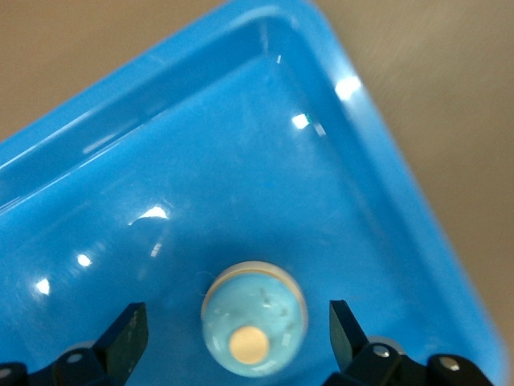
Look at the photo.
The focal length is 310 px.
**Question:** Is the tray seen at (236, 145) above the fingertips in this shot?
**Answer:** yes

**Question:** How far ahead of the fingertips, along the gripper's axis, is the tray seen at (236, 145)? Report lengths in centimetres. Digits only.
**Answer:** 4.5

